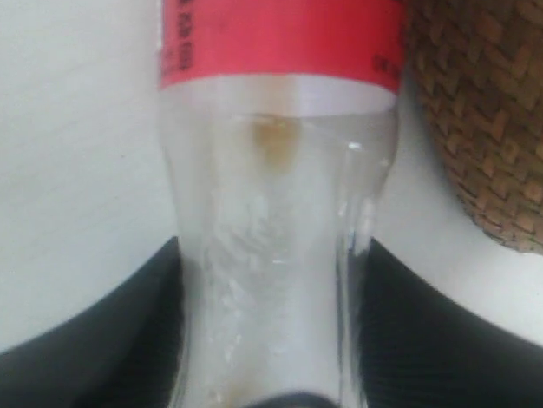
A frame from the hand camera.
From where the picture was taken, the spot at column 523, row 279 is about 8 inches away.
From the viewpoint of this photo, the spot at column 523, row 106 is 4 inches away.
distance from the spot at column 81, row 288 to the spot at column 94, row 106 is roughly 2 inches
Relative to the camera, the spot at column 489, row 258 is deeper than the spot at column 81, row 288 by 2 inches.
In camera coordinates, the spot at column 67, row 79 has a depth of 5 inches.
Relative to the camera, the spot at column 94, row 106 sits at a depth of 5 inches.
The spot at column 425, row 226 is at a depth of 7 inches.
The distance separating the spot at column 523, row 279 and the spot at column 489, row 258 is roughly 1 inch.
